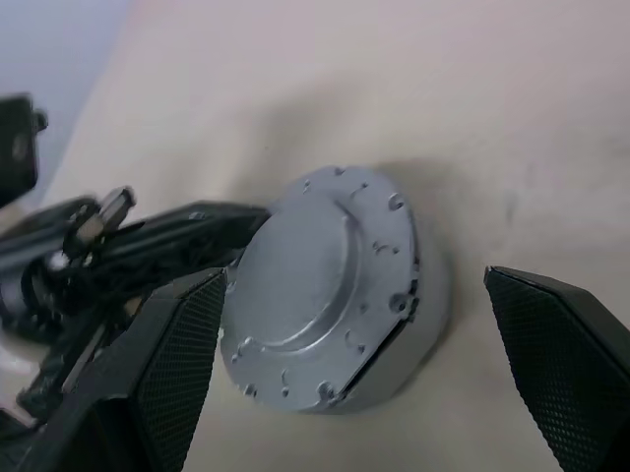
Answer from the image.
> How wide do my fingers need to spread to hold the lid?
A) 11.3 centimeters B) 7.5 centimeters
B)
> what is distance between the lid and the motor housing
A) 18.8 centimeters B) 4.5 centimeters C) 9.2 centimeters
B)
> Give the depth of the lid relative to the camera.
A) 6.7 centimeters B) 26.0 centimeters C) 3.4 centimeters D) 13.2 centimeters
D)
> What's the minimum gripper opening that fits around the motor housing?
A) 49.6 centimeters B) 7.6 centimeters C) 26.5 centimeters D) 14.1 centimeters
B)
